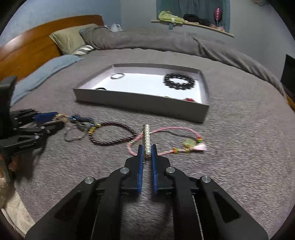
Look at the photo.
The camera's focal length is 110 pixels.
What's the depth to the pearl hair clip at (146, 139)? 136 mm
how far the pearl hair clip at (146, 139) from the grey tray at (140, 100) 75 mm
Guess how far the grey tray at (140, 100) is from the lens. 185 mm
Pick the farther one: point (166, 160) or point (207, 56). point (207, 56)
